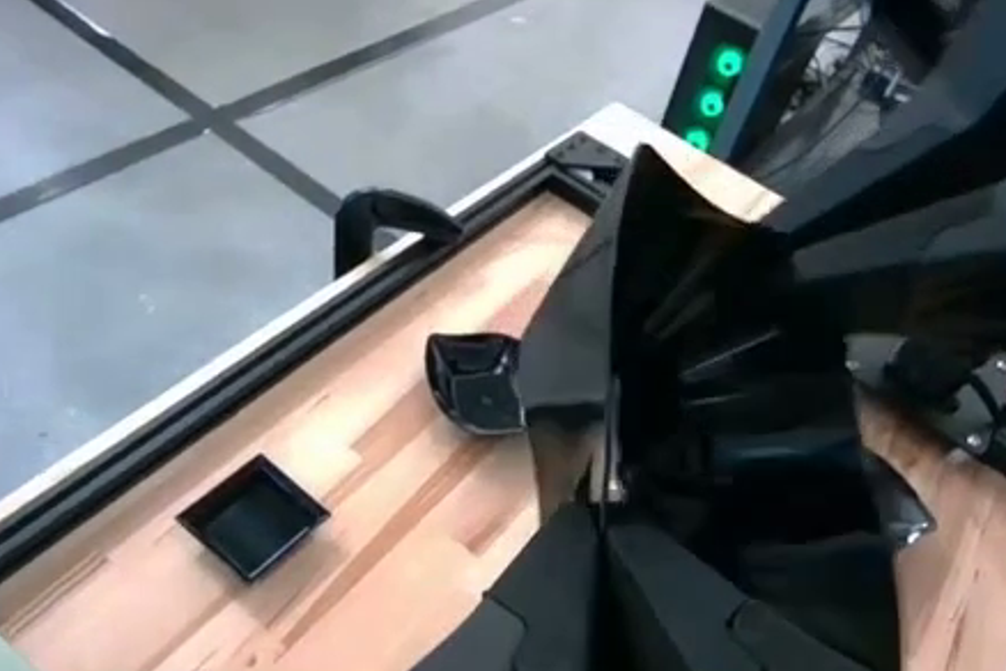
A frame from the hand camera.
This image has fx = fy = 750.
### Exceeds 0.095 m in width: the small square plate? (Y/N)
N.

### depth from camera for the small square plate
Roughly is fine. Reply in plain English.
The camera is 0.44 m from the small square plate.

